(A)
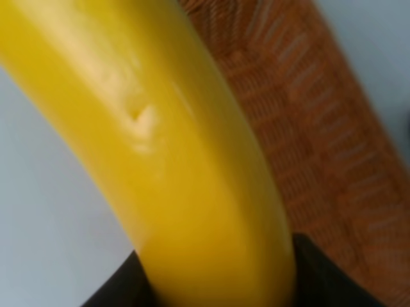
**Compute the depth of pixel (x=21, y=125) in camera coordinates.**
0.302 m

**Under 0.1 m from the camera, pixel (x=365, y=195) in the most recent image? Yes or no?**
no

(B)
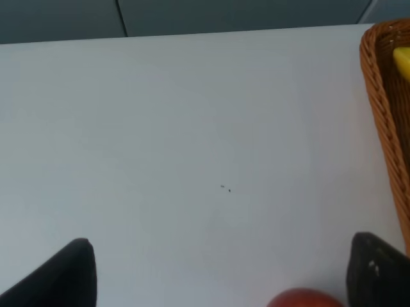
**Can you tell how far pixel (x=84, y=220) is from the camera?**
0.381 m

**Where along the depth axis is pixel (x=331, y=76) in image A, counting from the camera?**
0.301 m

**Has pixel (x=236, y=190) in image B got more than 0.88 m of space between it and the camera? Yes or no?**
no

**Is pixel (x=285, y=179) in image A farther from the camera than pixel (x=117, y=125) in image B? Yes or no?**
no

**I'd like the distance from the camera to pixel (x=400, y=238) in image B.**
0.388 m

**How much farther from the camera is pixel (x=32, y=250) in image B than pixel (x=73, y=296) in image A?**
0.091 m

